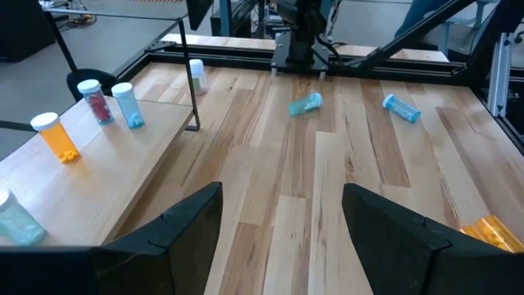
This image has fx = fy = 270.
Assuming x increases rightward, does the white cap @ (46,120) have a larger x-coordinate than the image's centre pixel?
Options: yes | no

no

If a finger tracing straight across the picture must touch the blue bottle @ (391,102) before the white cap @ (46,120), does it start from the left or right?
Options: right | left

right

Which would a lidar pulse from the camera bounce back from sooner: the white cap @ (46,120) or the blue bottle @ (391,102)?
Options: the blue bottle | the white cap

the white cap

